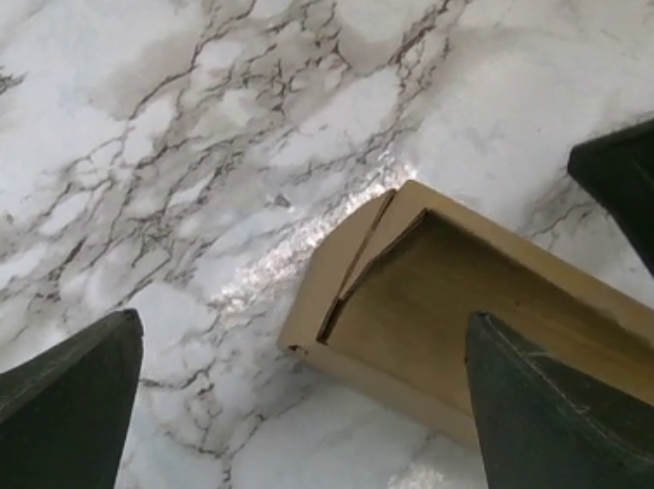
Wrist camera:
Input: Is point column 49, row 88 less than 10 cm from the camera? Write 1 for yes and 0 for no.
Output: 0
Input: What's the distance from my viewpoint to point column 274, row 184?
Output: Somewhere near 29.0 cm.
Input: What distance separates point column 32, row 251 from the camera?
Output: The depth is 26.1 cm.
Input: Tell me the distance between the camera and point column 495, row 14.
Output: 34.0 cm from the camera.
Input: What's the distance between point column 274, row 184 and point column 483, row 116?
Output: Roughly 10.9 cm.
Input: Depth of point column 359, row 45 from the viewer?
Output: Approximately 31.7 cm.
Input: Distance, point column 359, row 45 to point column 495, row 14?
Output: Roughly 7.7 cm.
